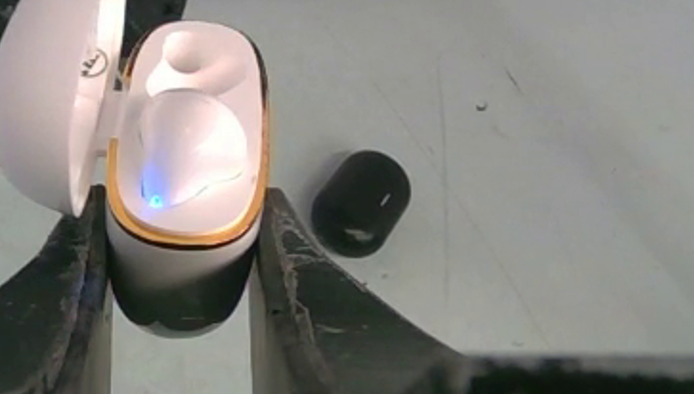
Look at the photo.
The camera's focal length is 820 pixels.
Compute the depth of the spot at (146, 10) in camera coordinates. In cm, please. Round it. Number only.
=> 26
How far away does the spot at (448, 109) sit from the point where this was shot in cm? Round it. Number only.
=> 52
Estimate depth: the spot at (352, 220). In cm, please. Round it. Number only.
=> 40
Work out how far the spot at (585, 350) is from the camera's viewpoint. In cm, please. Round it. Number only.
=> 46
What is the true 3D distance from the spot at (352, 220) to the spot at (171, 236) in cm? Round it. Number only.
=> 29
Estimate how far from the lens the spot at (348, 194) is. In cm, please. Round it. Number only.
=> 41
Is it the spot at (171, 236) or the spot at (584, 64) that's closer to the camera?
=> spot at (171, 236)
